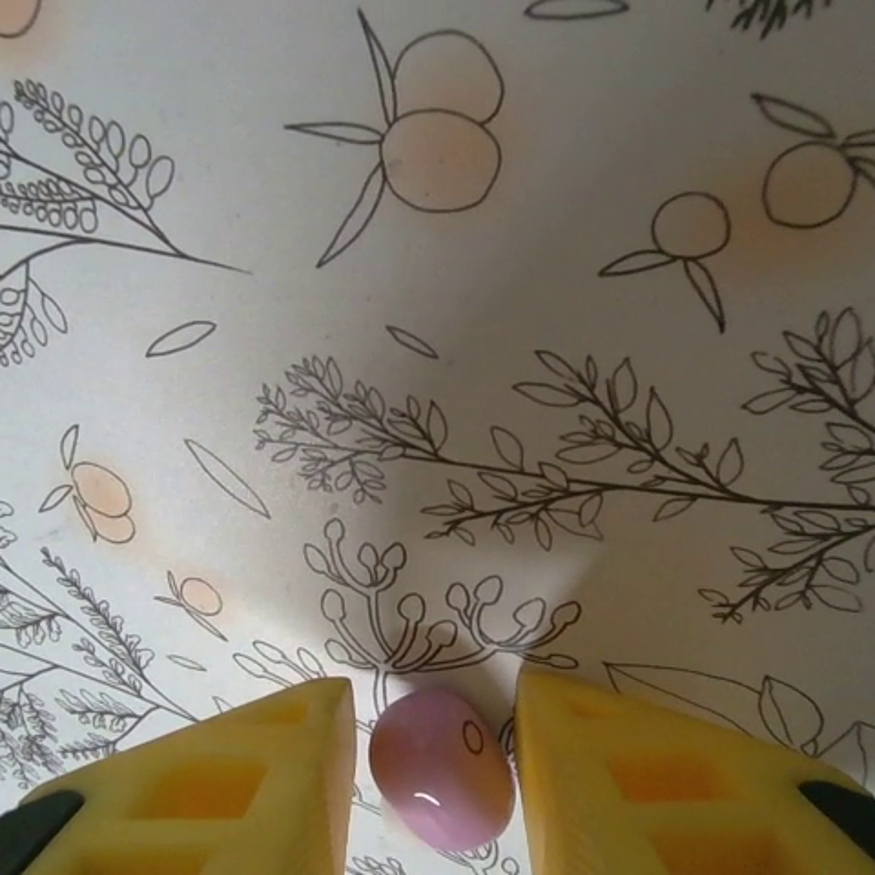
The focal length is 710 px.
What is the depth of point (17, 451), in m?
0.100
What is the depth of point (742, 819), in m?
0.058
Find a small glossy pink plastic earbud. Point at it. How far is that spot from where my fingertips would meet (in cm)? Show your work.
Where the fingertips would meet: pixel (435, 708), depth ≈ 9.3 cm
Small glossy pink plastic earbud: pixel (440, 775), depth ≈ 8.8 cm
Forward = object depth - fingertip depth = 8.8 - 9.3 = -0.5 cm
Right of the fingertips ≈ 0.1 cm
Down from the fingertips ≈ 0.6 cm
Distance = √(forward² + right² + down²) = √((-0.5)² + 0.1² + 0.6²) = 0.8 cm
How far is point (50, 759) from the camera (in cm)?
14.1
